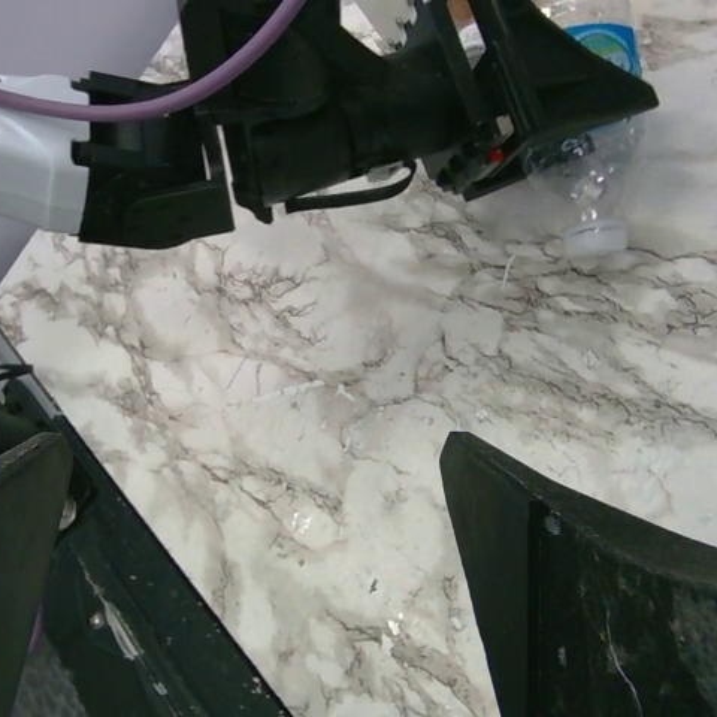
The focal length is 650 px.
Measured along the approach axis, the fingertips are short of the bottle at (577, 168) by 0.27 m.
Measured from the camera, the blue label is 0.34 m away.
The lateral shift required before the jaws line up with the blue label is 0.18 m right.
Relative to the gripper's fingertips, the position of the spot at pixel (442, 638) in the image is lower.
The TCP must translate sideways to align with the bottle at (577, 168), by 0.20 m right.
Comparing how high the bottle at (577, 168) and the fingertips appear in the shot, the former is higher.
